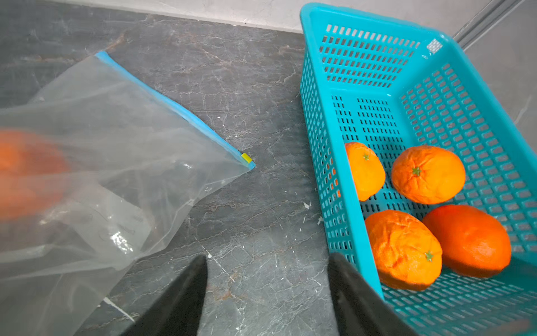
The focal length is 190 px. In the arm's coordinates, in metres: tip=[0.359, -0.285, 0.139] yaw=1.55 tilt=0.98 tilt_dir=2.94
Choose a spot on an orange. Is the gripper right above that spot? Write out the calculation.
Orange: pixel (405, 246)
Going straight down, the gripper lands at: (239, 267)
Offset right in the image ~ 0.146 m
Offset up in the image ~ 0.015 m
Image right, in the arm's axes = (cos(yaw), sin(yaw)) = (cos(1.55), sin(1.55)) = (0.021, 1.000)
Image up, in the arm's axes = (-sin(yaw), cos(yaw)) = (-1.000, 0.021)
Move = offset right * image right + offset up * image up = 0.146 * (0.021, 1.000) + 0.015 * (-1.000, 0.021) = (-0.012, 0.146) m
Goal = tip + move = (0.359, -0.285) + (-0.012, 0.146) = (0.347, -0.139) m
Distance to move = sqrt((-0.012)**2 + 0.146**2) = 0.146 m
Lined up (within 0.02 m)? 0.146 >= 0.02, so no
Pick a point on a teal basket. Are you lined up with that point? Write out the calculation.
Teal basket: pixel (394, 90)
Going straight down, the gripper lands at: (239, 267)
Offset right in the image ~ 0.273 m
Offset up in the image ~ 0.278 m
Image right, in the arm's axes = (cos(yaw), sin(yaw)) = (cos(1.55), sin(1.55)) = (0.021, 1.000)
Image up, in the arm's axes = (-sin(yaw), cos(yaw)) = (-1.000, 0.021)
Move = offset right * image right + offset up * image up = 0.273 * (0.021, 1.000) + 0.278 * (-1.000, 0.021) = (-0.272, 0.279) m
Goal = tip + move = (0.359, -0.285) + (-0.272, 0.279) = (0.087, -0.006) m
Distance to move = sqrt((-0.272)**2 + 0.279**2) = 0.390 m
Lined up (within 0.02 m)? 0.390 >= 0.02, so no
